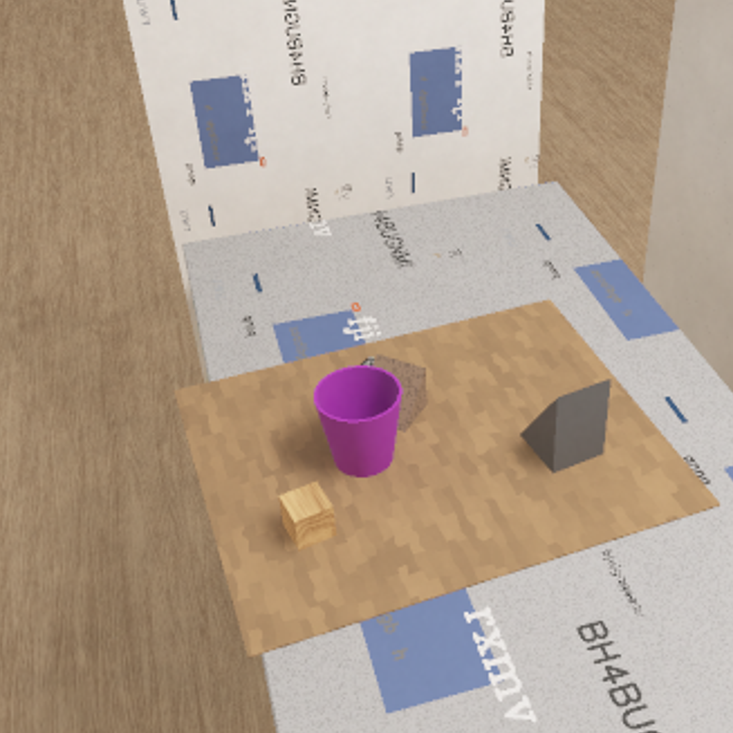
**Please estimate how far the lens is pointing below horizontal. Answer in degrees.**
38

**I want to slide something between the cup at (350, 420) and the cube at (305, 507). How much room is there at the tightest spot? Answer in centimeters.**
4.4

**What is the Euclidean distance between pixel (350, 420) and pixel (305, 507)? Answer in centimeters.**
8.7

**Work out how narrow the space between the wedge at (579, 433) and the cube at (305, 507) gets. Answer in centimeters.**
21.3

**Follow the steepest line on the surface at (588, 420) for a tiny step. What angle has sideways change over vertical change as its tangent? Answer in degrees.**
0

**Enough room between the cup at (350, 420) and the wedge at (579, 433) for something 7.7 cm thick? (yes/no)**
Yes.

